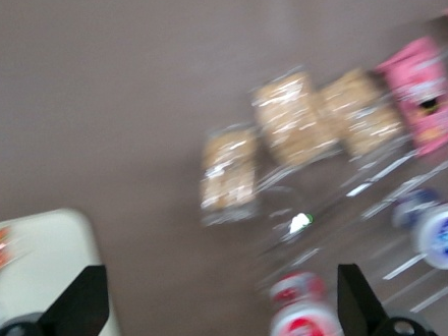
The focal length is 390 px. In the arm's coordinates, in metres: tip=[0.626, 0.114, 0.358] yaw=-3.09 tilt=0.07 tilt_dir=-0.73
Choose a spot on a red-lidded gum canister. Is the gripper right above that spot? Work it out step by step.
Red-lidded gum canister: at (305, 334)
Spot straight below the gripper: (259, 154)
Error right in the image: about 0.046 m
Error up in the image: about -0.149 m
Image right, in the arm's axes = (cos(yaw), sin(yaw)) = (cos(-3.09), sin(-3.09)) = (-0.999, -0.052)
Image up, in the arm's axes = (-sin(yaw), cos(yaw)) = (0.052, -0.999)
Move = error right * image right + error up * image up = 0.046 * (-0.999, -0.052) + (-0.149) * (0.052, -0.999) = (-0.054, 0.146) m
Target = tip + move = (0.626, 0.114) + (-0.054, 0.146) = (0.572, 0.260) m
Distance to move = sqrt((-0.054)^2 + 0.146^2) = 0.156 m
Lined up (within 0.02 m)? 0.156 >= 0.02, so no
